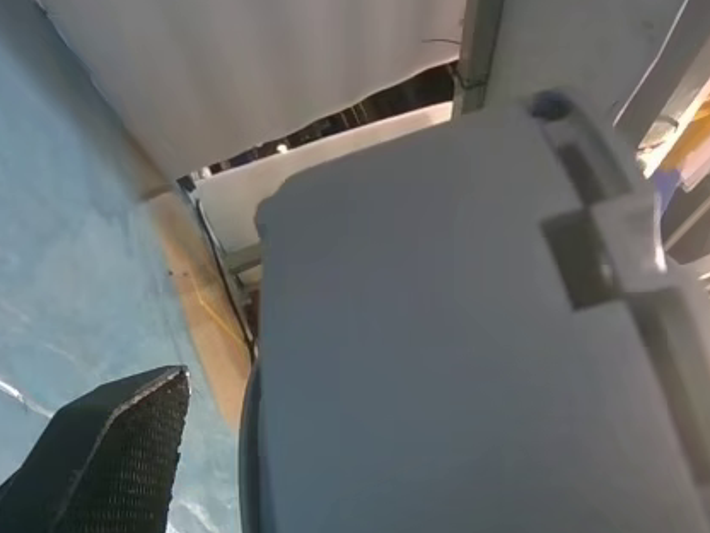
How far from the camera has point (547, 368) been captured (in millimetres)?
65

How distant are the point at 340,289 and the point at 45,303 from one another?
283 mm

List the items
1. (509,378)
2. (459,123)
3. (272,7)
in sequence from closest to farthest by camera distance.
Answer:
(509,378) < (459,123) < (272,7)

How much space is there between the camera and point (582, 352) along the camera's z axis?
6.5cm

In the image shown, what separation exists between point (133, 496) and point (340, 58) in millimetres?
820

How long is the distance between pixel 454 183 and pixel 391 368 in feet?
0.076

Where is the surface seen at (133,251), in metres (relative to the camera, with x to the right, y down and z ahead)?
(-0.183, -0.011, 0.559)

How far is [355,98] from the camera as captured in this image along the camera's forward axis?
3.062 feet

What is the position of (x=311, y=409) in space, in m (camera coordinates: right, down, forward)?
(-0.004, 0.015, 0.068)

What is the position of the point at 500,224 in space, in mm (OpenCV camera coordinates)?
(16, -4, 73)

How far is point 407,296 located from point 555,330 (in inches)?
0.61

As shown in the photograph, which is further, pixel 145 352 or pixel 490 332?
pixel 145 352

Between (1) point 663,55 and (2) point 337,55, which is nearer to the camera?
(1) point 663,55

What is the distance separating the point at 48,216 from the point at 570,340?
375mm

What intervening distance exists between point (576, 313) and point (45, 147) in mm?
444

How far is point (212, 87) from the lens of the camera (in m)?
0.825

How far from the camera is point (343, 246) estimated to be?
0.256 feet

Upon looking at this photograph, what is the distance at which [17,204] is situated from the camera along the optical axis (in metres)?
0.343

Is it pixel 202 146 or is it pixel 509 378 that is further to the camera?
pixel 202 146

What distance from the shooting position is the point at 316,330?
7.2 centimetres

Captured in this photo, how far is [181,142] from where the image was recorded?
2.958 feet

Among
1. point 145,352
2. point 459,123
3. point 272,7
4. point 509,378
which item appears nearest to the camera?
point 509,378

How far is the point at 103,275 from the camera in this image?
17.15 inches
